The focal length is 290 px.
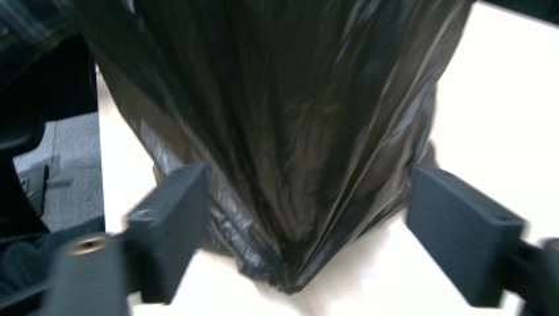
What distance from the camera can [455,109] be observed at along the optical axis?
299mm

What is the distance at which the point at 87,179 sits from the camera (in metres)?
1.225

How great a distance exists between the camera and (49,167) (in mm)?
1291

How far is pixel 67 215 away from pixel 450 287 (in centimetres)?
132.8

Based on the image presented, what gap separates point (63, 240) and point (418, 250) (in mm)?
372

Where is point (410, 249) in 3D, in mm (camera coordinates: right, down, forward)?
(95, 67, 207)

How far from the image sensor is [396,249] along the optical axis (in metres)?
0.208

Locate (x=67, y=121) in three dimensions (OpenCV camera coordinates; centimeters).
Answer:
(-112.4, -19.2, 151.3)

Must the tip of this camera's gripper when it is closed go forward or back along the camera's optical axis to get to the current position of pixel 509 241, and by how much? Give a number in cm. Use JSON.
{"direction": "back", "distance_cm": 4.8}

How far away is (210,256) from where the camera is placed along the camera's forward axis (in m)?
0.219

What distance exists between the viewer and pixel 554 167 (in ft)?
0.789

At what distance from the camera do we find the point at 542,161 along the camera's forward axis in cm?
24.6

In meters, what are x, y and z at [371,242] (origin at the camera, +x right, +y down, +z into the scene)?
(0.069, 0.064, 0.213)

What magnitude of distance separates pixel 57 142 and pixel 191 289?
1.595 meters

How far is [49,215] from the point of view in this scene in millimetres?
1123

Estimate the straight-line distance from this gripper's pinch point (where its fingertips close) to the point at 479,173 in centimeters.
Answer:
21.0

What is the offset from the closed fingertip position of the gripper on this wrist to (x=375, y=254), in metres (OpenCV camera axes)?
(0.061, 0.064, 0.094)

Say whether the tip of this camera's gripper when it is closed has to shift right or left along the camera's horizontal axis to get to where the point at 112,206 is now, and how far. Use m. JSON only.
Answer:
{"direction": "left", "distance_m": 0.163}

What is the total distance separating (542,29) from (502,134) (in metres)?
0.239

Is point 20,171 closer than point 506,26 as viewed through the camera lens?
No

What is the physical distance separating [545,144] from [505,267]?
0.891 feet

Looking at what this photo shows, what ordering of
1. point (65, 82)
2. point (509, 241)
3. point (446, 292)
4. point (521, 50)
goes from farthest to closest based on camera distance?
point (65, 82), point (521, 50), point (446, 292), point (509, 241)

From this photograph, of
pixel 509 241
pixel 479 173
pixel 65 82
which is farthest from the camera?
pixel 65 82

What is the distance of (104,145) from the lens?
322 millimetres

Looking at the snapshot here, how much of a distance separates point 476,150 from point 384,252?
13.9 centimetres

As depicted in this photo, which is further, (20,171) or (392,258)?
(20,171)

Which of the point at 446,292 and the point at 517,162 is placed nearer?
the point at 446,292
